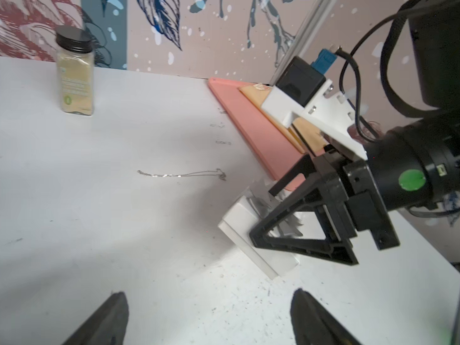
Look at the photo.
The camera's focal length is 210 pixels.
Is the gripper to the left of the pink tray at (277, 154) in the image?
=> yes
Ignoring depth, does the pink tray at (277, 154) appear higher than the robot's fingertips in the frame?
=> Yes.
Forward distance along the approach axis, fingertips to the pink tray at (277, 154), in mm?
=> Approx. 401 millimeters.
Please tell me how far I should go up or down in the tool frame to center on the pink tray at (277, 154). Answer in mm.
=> Down by 78 millimeters.
